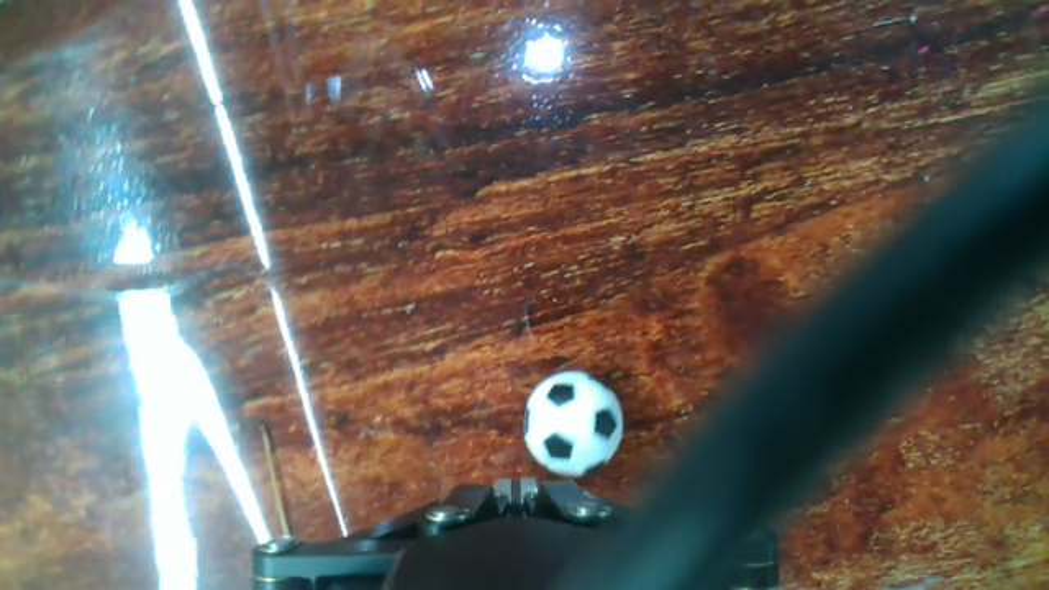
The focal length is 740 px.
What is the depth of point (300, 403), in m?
0.285
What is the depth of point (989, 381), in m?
0.281
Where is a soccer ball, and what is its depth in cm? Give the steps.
Location: (574, 412)
Edges: (525, 423), (622, 423)
Apparent size = 622 − 525 = 97 px
Physical size ≈ 3.4 cm
Depth = focal length × physical size / apparent size = 740 × 3.4 / 97 = 25.9 cm
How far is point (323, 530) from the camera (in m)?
0.283
